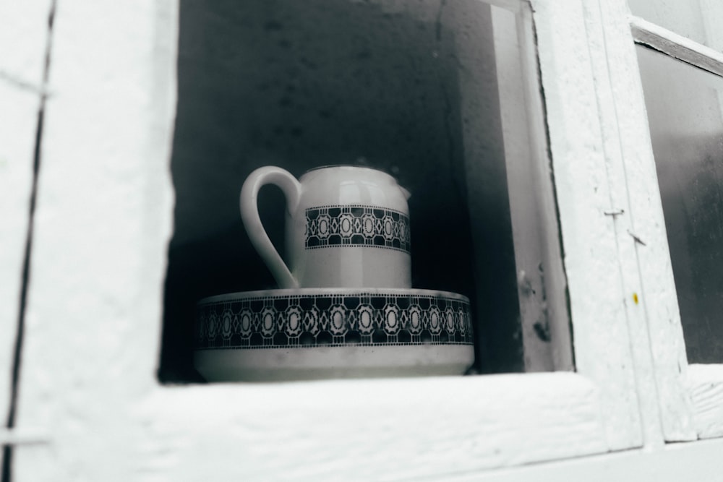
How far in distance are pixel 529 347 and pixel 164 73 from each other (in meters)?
0.25

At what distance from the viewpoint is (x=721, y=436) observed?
0.33 m

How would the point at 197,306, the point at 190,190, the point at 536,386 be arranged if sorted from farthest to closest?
the point at 190,190 → the point at 197,306 → the point at 536,386

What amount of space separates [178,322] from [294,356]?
0.42ft

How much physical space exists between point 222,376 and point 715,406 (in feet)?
0.97

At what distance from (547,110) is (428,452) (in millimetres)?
214

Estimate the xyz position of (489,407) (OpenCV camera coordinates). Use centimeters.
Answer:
(6, 8, 25)

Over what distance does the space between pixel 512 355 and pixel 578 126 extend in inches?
5.7

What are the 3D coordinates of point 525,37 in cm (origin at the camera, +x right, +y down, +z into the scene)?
(10, -13, 35)

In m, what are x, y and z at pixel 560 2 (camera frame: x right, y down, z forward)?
(0.13, -0.16, 0.35)

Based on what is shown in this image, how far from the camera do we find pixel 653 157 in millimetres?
386

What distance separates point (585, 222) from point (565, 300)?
0.05 metres

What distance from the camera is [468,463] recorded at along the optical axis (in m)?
0.24

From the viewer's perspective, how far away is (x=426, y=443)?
229mm

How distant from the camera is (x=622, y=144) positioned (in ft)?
1.14

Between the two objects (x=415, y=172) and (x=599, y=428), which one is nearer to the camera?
(x=599, y=428)

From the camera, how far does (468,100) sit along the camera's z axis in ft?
1.40

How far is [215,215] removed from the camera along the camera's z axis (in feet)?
1.34

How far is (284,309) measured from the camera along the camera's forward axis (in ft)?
0.92

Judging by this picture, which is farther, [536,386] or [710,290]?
[710,290]

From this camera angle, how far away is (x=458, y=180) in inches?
17.2

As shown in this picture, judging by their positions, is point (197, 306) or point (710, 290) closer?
point (197, 306)

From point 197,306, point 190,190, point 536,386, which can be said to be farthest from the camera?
point 190,190
